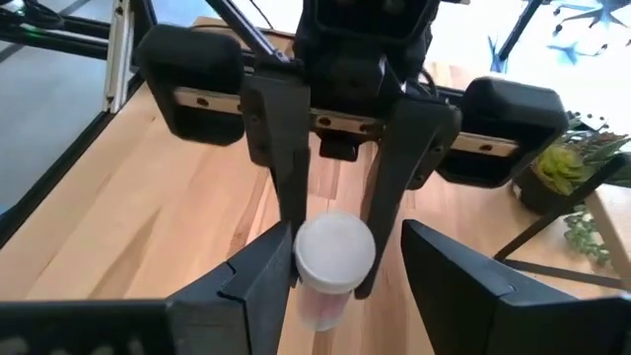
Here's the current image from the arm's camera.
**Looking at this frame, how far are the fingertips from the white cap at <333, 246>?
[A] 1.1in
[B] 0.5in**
B

